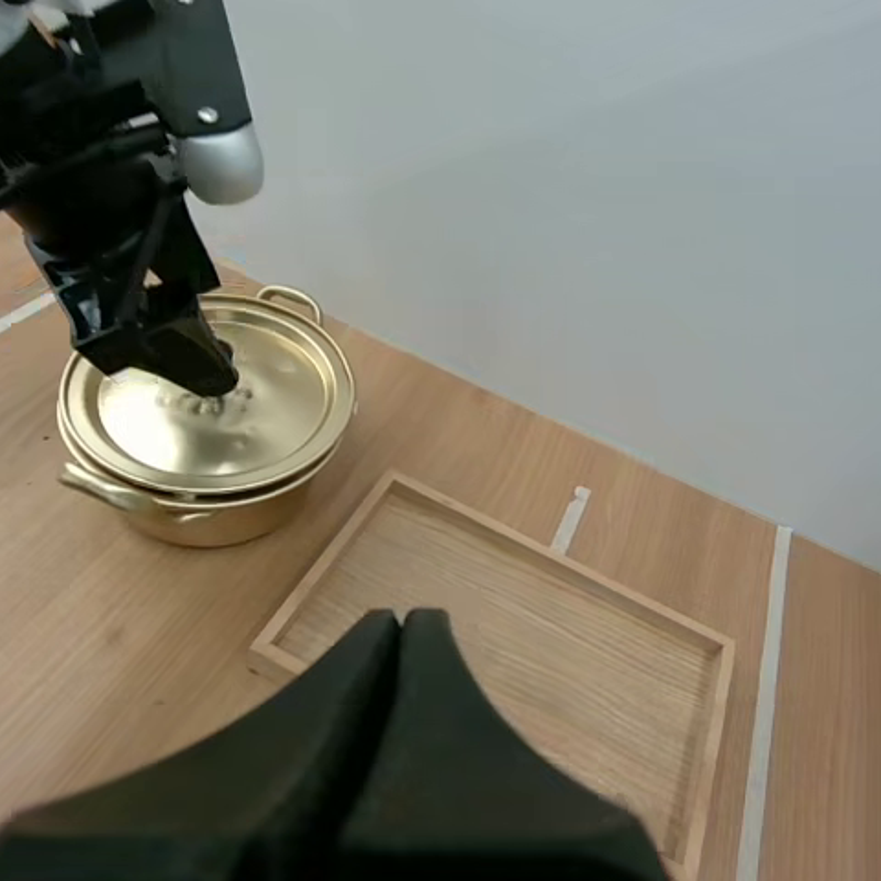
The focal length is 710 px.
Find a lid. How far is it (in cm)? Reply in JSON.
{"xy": [164, 439], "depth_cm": 40.2}
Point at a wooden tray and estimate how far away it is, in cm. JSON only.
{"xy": [613, 683], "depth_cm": 44.0}
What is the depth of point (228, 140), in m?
0.256
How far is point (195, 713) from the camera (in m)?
0.375
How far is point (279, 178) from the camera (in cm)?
56.1
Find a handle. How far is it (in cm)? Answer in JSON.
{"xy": [270, 292], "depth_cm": 51.3}
